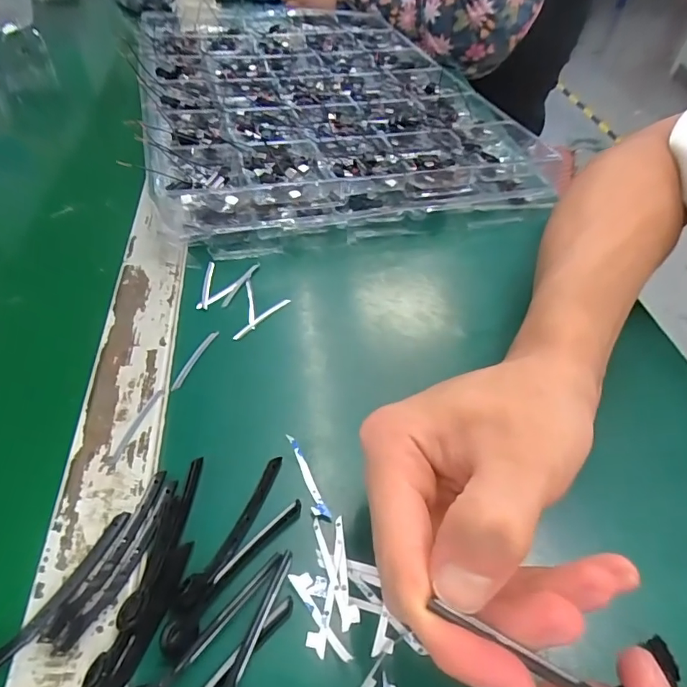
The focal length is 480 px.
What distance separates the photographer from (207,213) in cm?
32.8

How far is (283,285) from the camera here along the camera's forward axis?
12.62 inches

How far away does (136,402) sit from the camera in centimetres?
24.3

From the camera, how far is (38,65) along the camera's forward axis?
0.726 m

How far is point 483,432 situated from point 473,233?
24.2cm

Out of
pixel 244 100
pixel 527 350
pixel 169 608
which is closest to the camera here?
pixel 169 608

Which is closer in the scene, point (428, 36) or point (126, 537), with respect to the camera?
point (126, 537)

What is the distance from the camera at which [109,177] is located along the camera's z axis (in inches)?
34.03

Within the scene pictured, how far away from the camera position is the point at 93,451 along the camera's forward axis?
22.2cm

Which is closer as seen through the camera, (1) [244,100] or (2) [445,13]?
(1) [244,100]

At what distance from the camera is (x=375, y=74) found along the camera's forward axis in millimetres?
504

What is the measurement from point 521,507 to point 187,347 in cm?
20.0

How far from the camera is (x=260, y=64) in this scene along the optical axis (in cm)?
52.6

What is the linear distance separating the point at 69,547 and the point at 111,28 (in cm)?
89.1

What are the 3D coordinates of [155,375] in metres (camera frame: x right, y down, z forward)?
(-0.102, 0.017, 0.256)

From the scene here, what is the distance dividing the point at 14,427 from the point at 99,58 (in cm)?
71.5

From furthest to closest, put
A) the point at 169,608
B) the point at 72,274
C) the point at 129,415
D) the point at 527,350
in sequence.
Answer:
1. the point at 72,274
2. the point at 129,415
3. the point at 527,350
4. the point at 169,608

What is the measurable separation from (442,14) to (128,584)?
668mm

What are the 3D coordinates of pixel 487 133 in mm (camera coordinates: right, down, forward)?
(124, -181, 426)

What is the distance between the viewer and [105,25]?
2.579 feet

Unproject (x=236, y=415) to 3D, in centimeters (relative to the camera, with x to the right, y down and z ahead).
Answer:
(-5.6, 3.8, 24.7)

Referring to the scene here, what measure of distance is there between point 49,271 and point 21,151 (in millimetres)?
226

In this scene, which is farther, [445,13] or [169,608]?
[445,13]
